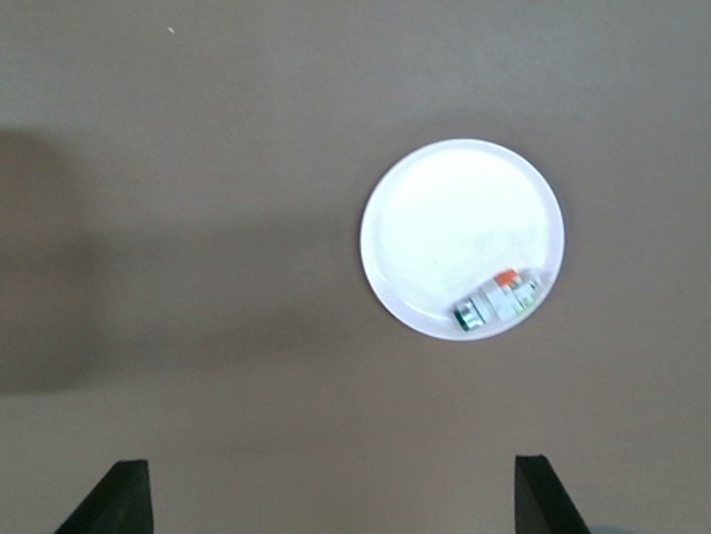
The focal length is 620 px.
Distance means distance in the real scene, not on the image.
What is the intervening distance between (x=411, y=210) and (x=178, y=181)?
21.7 cm

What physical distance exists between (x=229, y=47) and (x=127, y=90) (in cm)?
10.2

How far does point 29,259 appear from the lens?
0.595 meters

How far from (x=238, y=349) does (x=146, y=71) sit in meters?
0.272

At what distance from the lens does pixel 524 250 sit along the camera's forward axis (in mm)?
572

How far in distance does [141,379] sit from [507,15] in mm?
486

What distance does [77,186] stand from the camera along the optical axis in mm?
578

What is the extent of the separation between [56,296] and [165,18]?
0.923ft

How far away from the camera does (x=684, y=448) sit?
0.612 m

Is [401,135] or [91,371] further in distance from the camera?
[91,371]

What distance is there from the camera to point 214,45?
54.7 centimetres

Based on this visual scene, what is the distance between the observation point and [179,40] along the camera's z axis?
54.8cm

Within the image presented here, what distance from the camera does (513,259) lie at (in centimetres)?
57.5

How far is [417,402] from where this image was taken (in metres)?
0.611

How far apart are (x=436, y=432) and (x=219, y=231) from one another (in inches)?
11.37

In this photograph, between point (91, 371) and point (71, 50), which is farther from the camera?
point (91, 371)

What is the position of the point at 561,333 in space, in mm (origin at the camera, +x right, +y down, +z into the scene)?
(199, 64, 592)

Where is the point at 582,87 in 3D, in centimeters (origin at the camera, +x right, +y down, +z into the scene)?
(20.4, -16.2, 54.3)

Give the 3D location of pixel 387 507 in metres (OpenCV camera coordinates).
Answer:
(0.033, 0.244, 0.636)

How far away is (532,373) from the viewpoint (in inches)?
23.65

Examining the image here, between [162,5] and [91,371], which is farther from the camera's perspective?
[91,371]
